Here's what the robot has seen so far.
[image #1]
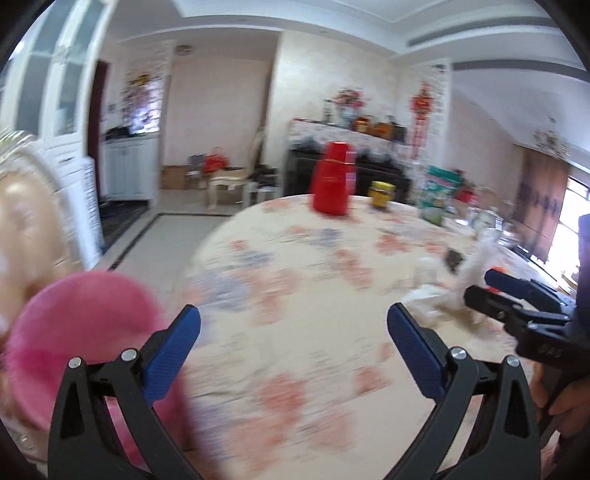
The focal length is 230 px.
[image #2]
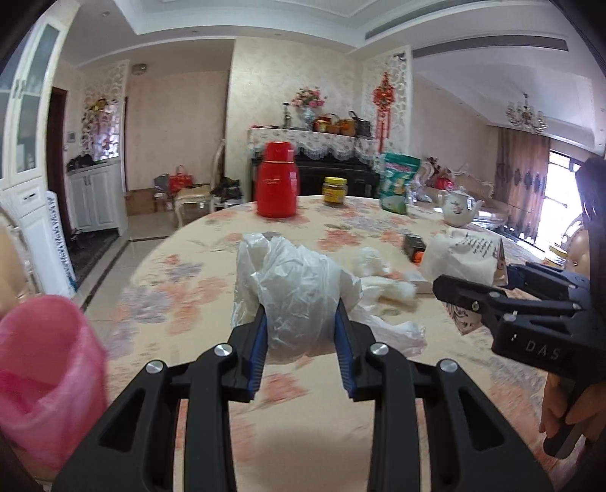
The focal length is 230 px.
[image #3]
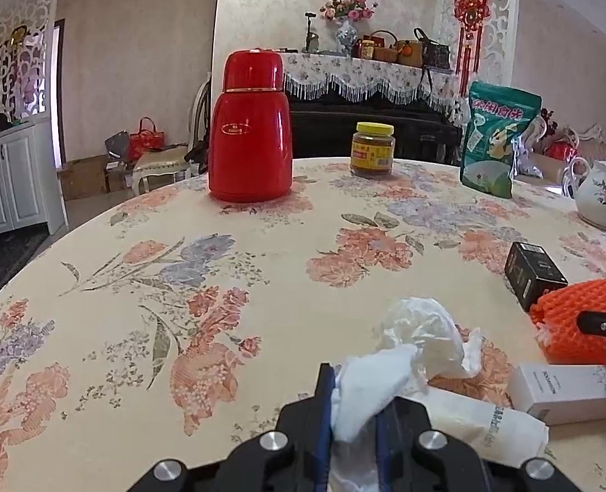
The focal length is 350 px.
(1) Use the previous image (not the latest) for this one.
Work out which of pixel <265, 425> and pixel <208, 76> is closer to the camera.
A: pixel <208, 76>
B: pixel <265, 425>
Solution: B: pixel <265, 425>
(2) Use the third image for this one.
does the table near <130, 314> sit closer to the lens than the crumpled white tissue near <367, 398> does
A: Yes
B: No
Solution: B: No
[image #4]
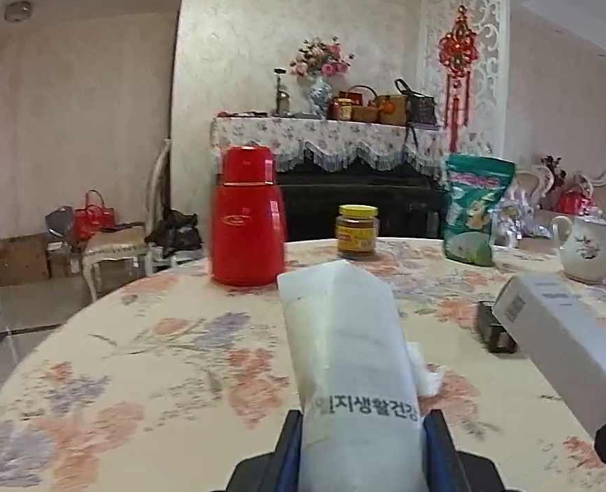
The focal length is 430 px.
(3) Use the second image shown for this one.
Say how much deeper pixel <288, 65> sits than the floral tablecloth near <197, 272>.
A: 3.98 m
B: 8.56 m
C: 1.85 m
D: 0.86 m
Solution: C: 1.85 m
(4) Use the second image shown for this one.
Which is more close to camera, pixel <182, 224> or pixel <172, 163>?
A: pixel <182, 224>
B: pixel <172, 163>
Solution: A: pixel <182, 224>
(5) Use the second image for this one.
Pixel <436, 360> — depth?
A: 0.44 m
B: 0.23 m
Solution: B: 0.23 m
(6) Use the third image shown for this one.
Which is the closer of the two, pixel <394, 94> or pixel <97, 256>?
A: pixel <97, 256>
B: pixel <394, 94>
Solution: A: pixel <97, 256>
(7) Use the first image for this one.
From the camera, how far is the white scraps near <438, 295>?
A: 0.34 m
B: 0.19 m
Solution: A: 0.34 m
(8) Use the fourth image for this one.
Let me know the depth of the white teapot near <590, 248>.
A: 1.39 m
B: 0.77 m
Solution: B: 0.77 m
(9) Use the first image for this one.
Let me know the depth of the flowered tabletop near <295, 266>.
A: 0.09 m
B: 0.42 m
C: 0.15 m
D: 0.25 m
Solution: B: 0.42 m
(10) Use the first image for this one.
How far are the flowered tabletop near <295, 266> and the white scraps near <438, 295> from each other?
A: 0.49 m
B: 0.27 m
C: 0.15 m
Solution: B: 0.27 m
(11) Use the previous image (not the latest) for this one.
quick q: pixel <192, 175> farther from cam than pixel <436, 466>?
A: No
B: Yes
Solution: B: Yes
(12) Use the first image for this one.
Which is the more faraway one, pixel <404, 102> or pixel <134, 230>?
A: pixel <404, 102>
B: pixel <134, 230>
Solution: A: pixel <404, 102>
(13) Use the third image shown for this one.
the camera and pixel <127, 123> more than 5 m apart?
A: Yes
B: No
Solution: B: No
